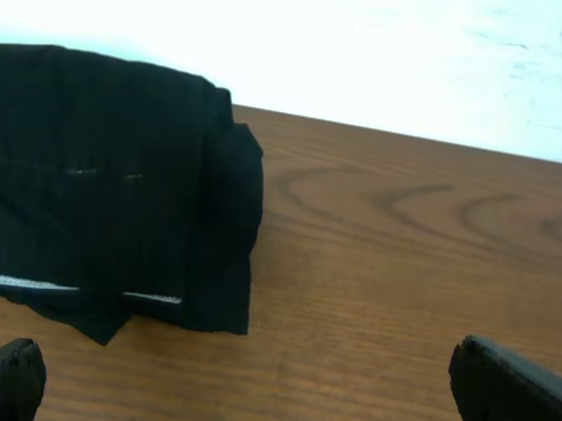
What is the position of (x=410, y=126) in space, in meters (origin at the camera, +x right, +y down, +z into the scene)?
(0.150, -0.099, 0.518)

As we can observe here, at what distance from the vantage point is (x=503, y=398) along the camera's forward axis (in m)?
0.081

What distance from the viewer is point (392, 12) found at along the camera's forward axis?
0.395 meters

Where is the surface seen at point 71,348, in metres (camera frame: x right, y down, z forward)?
(-0.157, 0.103, 0.314)

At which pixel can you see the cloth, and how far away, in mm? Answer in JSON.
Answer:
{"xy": [74, 166], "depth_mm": 352}

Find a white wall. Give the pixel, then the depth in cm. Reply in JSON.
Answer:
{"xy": [420, 32], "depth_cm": 41.3}

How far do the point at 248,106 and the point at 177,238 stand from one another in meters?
0.209

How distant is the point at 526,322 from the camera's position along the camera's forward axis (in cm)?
43.5

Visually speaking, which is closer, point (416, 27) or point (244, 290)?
point (244, 290)

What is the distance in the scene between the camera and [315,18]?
0.398 metres

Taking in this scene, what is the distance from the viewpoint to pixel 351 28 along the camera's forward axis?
408mm

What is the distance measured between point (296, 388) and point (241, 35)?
1.045 ft

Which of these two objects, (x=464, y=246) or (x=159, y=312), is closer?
(x=159, y=312)

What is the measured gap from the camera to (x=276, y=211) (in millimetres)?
426

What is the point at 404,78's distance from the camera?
1.503 ft

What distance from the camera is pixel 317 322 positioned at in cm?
37.9

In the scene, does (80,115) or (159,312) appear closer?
(159,312)

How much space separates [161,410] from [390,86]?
0.377m
